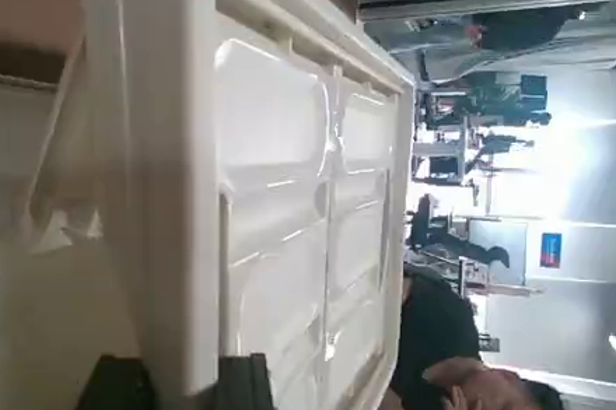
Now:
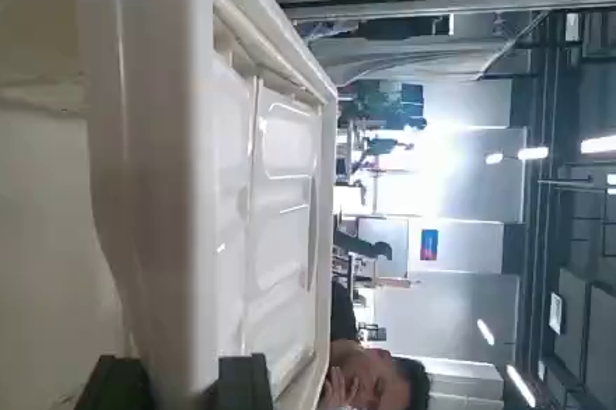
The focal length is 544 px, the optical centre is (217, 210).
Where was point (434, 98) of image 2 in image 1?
[561, 90]
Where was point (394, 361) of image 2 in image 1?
[523, 384]
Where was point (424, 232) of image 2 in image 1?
[545, 236]
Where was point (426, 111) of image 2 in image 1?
[550, 104]
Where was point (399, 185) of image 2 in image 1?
[517, 185]
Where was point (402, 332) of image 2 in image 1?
[519, 345]
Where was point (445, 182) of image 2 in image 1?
[572, 182]
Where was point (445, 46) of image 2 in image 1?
[575, 33]
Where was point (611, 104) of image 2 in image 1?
out of view
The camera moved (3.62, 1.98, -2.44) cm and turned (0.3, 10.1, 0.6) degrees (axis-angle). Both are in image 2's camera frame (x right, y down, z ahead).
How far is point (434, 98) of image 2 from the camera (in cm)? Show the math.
In image 1: (561, 90)
Lens distortion: small
With the camera's turn undone = (561, 90) rotated by (-0.3, -10.1, -0.6) degrees = (438, 100)
Parallax in x = 438 - 434 = 4 px, too small to triangulate
Estimated depth: about 614.3 cm
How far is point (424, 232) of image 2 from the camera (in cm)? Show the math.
In image 1: (545, 236)
Lens distortion: small
With the camera's turn undone = (545, 236) rotated by (-0.3, -10.1, -0.6) degrees = (426, 234)
Parallax in x = 426 - 424 = 2 px, too small to triangulate
Estimated depth: about 604.6 cm
